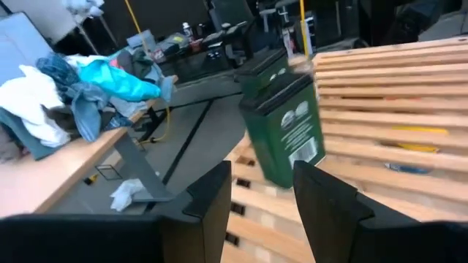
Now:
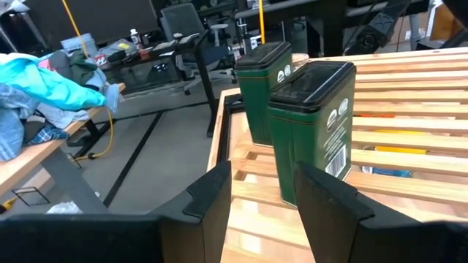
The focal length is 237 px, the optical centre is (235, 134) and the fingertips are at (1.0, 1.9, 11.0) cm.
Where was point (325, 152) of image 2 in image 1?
[285, 144]
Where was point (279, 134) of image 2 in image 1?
[252, 130]
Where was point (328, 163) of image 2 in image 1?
[292, 152]
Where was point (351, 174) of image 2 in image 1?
[327, 162]
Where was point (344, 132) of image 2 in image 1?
[310, 128]
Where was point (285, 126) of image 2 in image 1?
[252, 124]
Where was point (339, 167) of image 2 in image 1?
[308, 155]
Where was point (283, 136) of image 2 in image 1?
[255, 131]
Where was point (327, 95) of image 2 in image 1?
[277, 102]
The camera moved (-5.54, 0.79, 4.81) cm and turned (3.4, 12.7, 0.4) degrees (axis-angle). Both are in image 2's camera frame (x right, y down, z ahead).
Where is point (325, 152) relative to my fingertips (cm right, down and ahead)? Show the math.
Same point in image 1: (285, 144)
Lens distortion: small
With the camera's turn undone = (285, 144) rotated by (-3.4, -12.7, -0.4) degrees = (232, 158)
Parallax in x = 232 − 325 = -93 px
Pixels from centre = 232 − 235 = -3 px
Depth = (focal length × move right − pixels from centre × move ahead) / parallax = (237 × (-5.54) − (-3) × 4.81) / (-93) = (-1312.98 − (-14.43)) / (-93) = -1298.55 / (-93) = 14.0 cm
Right of the camera = (x − centre x) × depth / focal length = (325 − 235) × 14.0 / 237 = 5.3 cm
Down from the camera = (y − centre y) × depth / focal length = (152 − 134) × 14.0 / 237 = 1.1 cm
Offset = (right, down, depth) − fingertips = (5.3, 1.1, 14.0) − (1.0, 1.9, 11.0) = (4.3, -0.8, 3.0) cm
Between the fingers? no
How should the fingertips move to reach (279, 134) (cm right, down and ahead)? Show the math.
Same point in image 1: (252, 130)
Lens distortion: small
With the camera's turn undone = (252, 130) rotated by (-3.4, -12.7, -0.4) degrees = (199, 144)
Parallax in x = 199 − 279 = -80 px
Pixels from centre = 199 − 235 = -36 px
Depth = (focal length × move right − pixels from centre × move ahead) / parallax = (237 × (-5.54) − (-36) × 4.81) / (-80) = (-1312.98 − (-173.16)) / (-80) = -1139.82 / (-80) = 14.2 cm
Right of the camera = (x − centre x) × depth / focal length = (279 − 235) × 14.2 / 237 = 2.6 cm
Down from the camera = (y − centre y) × depth / focal length = (134 − 134) × 14.2 / 237 = 0.0 cm
Offset = (right, down, depth) − fingertips = (2.6, 0.0, 14.2) − (1.0, 1.9, 11.0) = (1.6, -1.9, 3.2) cm
Between the fingers? no
